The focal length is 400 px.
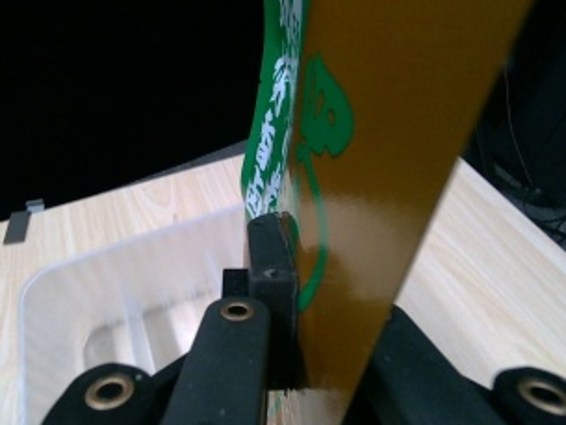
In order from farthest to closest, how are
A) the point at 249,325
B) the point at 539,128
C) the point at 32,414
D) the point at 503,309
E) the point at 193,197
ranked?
the point at 539,128 > the point at 193,197 > the point at 503,309 > the point at 32,414 > the point at 249,325

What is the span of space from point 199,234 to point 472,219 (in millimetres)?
299

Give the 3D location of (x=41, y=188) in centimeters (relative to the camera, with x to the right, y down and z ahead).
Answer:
(-55.3, -5.6, 87.1)

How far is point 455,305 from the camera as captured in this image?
15.12 inches

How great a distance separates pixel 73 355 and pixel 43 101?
0.604 meters

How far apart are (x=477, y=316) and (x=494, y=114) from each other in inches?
45.47

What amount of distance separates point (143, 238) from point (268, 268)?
24.2 cm

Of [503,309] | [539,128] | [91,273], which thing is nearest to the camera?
[91,273]

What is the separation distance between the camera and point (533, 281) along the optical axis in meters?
0.406

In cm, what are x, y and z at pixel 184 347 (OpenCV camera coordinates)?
(-8.5, 11.7, 34.0)

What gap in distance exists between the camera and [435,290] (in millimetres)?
393

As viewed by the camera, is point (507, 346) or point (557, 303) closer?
point (507, 346)

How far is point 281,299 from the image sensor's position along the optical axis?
81 mm

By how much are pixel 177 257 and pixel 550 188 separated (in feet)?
4.307

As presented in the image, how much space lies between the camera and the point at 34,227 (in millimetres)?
417

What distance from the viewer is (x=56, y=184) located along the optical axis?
2.877 ft

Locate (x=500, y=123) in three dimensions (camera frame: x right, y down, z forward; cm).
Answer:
(67.5, -27.9, 133.6)

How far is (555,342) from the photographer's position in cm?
36.7

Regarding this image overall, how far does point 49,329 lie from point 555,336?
41.7 centimetres

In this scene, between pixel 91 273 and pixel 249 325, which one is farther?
pixel 91 273

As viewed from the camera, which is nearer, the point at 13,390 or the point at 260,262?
the point at 260,262

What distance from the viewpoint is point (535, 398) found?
0.058m

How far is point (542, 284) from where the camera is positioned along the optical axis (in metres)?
0.405
